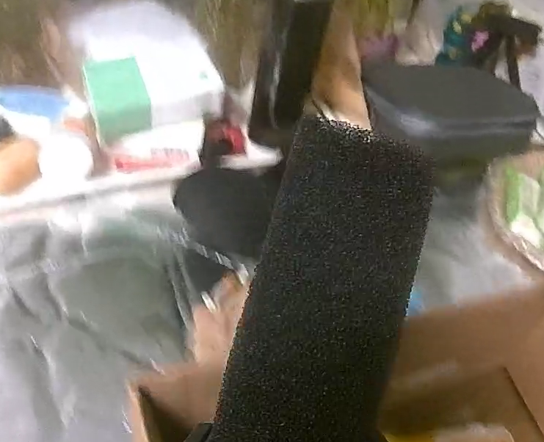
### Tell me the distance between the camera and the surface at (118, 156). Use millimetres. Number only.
561

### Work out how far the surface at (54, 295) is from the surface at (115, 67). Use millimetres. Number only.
247

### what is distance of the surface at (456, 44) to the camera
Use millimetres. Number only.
756

